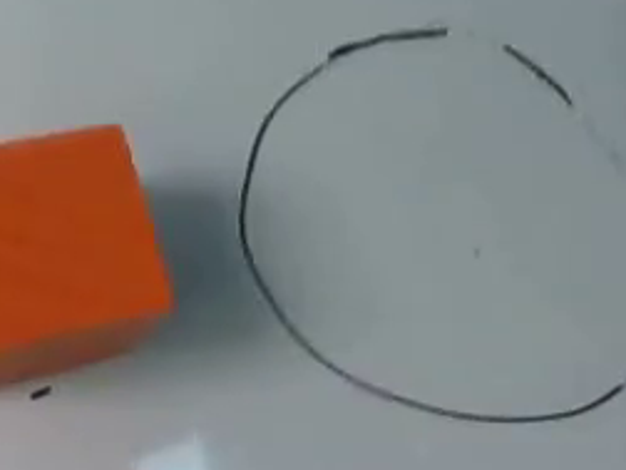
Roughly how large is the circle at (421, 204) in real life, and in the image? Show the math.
True span ≈ 13.0 cm
Edge pixels: (317, 65), (578, 413)
Span in the image = √((578 - 317)² + (413 - 65)²) = 435 px
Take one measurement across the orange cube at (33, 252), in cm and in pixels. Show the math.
True span ≈ 6.0 cm
Edge pixels: (4, 143), (64, 369)
Span in the image = √((64 - 4)² + (369 - 143)²) = 234 px
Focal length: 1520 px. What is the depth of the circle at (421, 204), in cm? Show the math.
Distance from the camera = focal length · true span / span in the image = 1520 · 13.0 / 435 = 45.4 cm
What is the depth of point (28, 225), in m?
0.35
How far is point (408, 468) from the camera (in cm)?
42.4
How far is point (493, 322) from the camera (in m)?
0.45
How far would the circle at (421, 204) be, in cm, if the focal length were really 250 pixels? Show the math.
Distance from the camera = focal length · true span / span in the image = 250 · 13.0 / 435 = 7.5 cm
